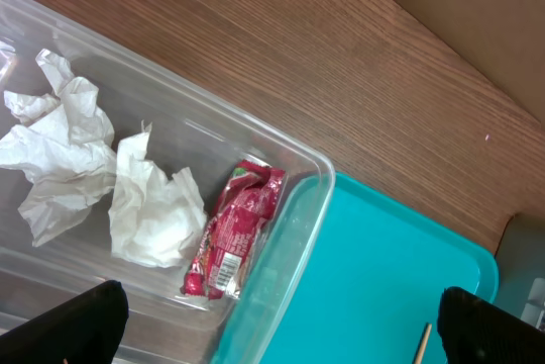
<question>What's the end-to-end length of the red wrapper near (247, 201)?
(A) 5 in
(B) 2 in
(C) 8 in
(D) 3 in</question>
<answer>(A)</answer>
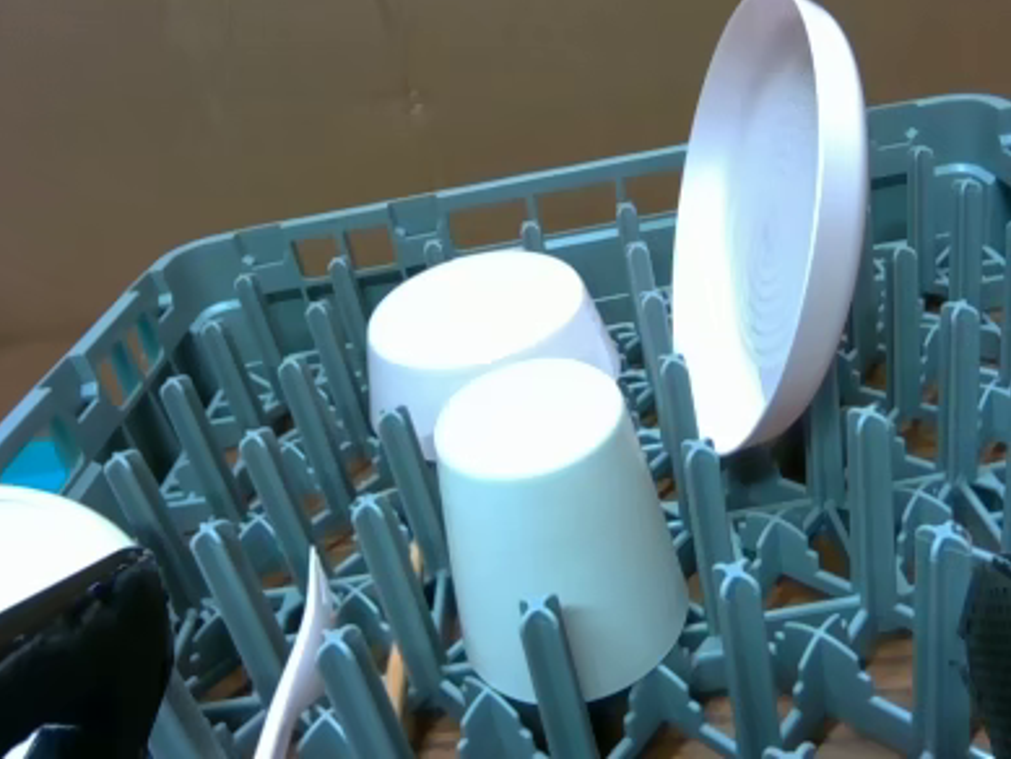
<question>What's the end-to-end length of the small cup near (549, 487)?
(A) 6 in
(B) 16 in
(C) 4 in
(D) 10 in</question>
<answer>(C)</answer>
